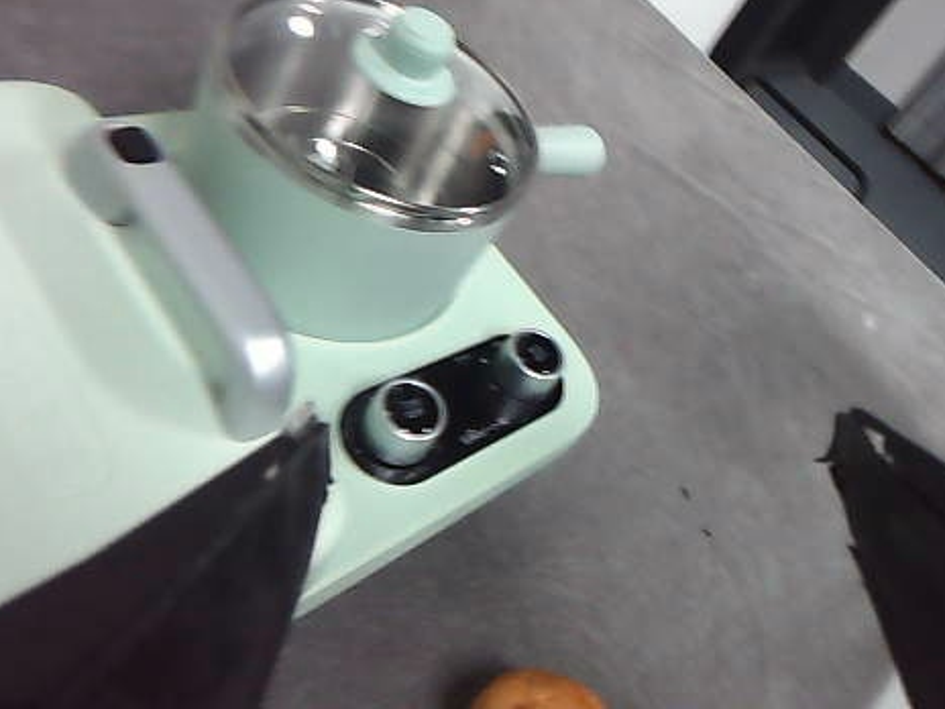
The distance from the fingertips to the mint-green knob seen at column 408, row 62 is 31.4 cm.
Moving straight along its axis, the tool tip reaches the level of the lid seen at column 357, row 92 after 32.9 cm.
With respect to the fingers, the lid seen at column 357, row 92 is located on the left.
